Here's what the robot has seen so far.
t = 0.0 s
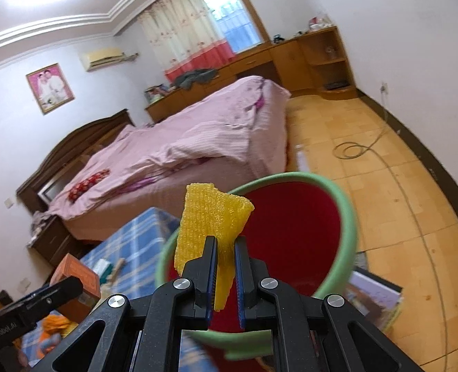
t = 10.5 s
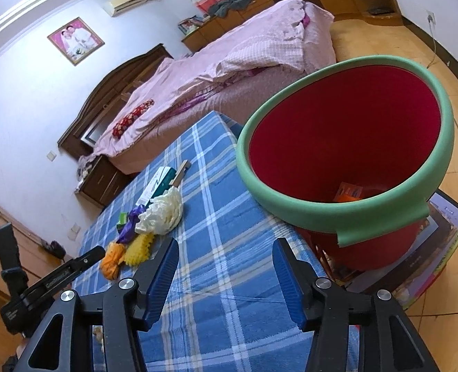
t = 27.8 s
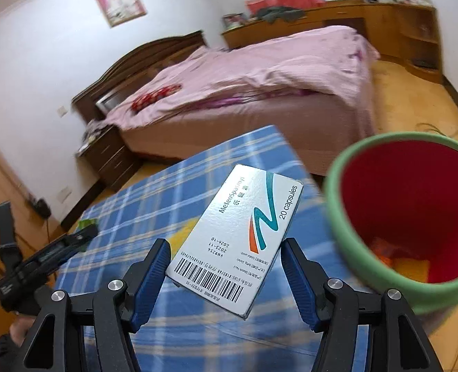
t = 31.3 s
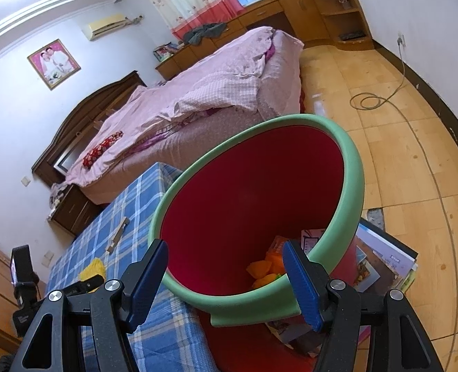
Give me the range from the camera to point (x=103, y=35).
2.25 m
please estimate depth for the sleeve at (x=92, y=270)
0.29 m
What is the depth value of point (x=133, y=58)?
2.75 m
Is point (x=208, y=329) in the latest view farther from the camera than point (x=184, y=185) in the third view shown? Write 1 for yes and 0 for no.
0
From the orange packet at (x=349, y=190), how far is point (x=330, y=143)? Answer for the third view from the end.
0.10 m
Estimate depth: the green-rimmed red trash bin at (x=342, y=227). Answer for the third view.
0.18 m
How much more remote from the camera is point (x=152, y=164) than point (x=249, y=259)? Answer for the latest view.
0.68 m
